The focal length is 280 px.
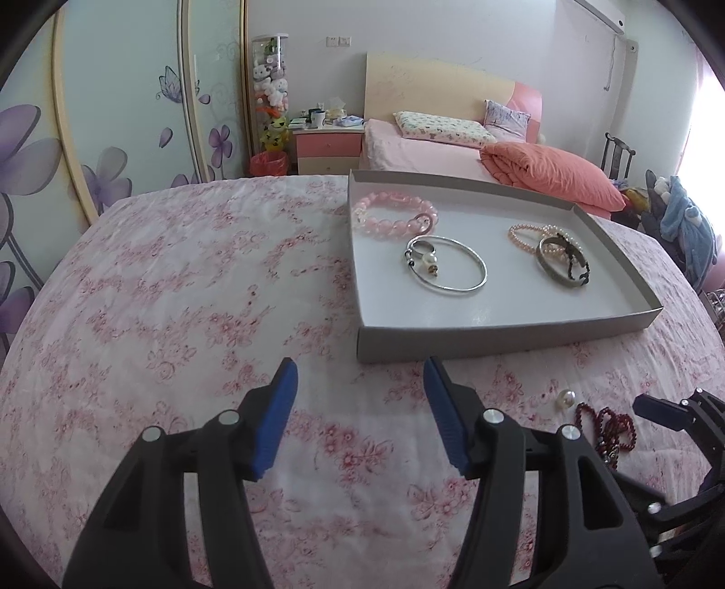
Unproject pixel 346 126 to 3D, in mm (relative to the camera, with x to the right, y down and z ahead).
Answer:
(-99, -1130, 1611)

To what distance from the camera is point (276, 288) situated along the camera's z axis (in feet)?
0.652

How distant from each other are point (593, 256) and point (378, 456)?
34.8 centimetres

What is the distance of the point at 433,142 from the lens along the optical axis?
4.846ft

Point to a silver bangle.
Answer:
(453, 267)

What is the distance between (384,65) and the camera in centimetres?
145.4

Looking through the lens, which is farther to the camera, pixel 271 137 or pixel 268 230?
pixel 271 137

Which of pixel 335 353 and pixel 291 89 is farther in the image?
pixel 291 89

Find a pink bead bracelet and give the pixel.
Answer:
[394,213]

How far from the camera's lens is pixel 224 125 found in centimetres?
134.9

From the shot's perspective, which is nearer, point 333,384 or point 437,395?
point 437,395

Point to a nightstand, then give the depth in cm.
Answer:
[329, 145], 164.9 cm

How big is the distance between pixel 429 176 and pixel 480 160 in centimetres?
138.8

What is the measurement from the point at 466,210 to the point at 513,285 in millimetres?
120

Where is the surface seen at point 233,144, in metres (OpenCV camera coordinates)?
(-0.869, -1.024, 1.543)

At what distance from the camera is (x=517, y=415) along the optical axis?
0.137 meters

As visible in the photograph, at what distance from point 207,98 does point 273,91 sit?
53.6 cm

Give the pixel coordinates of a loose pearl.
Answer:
(567, 398)

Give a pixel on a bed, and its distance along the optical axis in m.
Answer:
(430, 153), 1.329 m

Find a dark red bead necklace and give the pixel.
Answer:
(607, 426)

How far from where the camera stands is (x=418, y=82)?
1543 millimetres

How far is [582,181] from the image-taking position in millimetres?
895

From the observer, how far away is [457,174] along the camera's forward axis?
1.175 metres
